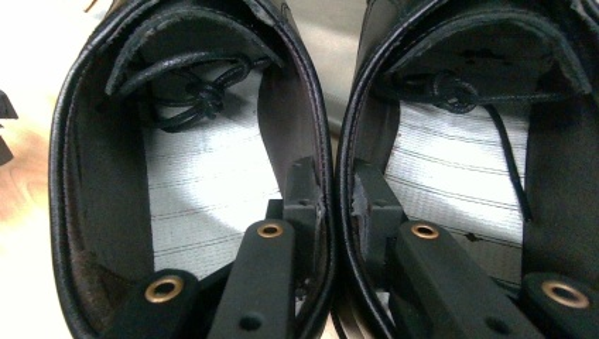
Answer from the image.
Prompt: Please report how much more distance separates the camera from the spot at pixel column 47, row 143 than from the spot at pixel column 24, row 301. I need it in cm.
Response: Depth difference is 4.9 cm.

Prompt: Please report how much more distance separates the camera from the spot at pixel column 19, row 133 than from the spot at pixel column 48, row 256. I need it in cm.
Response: Depth difference is 4.8 cm.

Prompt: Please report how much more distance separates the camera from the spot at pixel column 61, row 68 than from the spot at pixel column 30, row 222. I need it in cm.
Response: Depth difference is 5.5 cm.

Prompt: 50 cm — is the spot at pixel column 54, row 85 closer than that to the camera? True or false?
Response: True

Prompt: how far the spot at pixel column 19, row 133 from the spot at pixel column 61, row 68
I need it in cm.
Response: Just about 7.4 cm.

